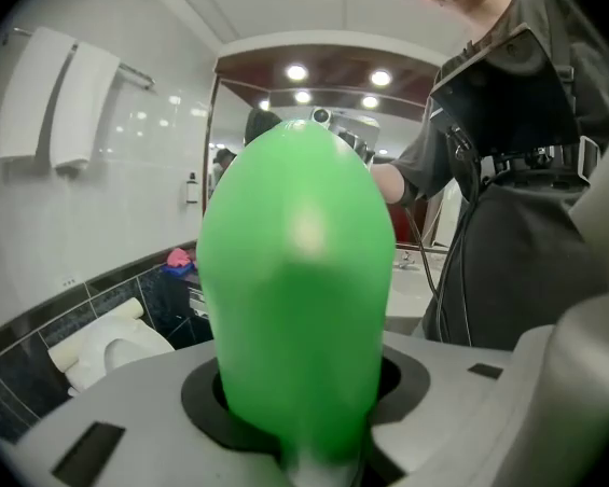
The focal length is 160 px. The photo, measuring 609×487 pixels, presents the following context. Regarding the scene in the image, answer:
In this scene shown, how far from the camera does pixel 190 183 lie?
2.329ft

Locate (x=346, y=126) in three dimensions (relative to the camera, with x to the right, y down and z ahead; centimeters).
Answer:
(5.1, -14.3, 17.1)

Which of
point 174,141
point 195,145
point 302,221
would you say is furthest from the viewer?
point 195,145

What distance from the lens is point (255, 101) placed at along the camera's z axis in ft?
3.36

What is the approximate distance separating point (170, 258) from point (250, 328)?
881 millimetres

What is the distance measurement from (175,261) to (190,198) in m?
0.33

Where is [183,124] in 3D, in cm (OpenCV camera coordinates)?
(-62.0, -61.6, 60.9)

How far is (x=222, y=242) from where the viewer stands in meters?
0.06

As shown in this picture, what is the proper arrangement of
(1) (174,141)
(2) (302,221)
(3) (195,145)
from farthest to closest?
(3) (195,145), (1) (174,141), (2) (302,221)

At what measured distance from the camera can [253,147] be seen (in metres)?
0.07

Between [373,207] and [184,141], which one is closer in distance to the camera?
[373,207]

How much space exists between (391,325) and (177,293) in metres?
0.96

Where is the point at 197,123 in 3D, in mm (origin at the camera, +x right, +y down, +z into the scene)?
(-600, -680, 694)

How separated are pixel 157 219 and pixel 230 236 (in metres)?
0.86

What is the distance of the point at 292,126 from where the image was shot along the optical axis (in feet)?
0.22

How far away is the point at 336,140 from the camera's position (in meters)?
0.07

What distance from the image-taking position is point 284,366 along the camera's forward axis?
50 mm

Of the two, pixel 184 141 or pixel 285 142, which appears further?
pixel 184 141

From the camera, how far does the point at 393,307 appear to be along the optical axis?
58.2 centimetres

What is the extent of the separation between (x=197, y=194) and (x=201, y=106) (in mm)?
532

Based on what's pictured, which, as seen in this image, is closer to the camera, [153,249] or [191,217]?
[153,249]

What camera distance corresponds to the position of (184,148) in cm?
66.7

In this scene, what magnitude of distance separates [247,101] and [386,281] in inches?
61.59
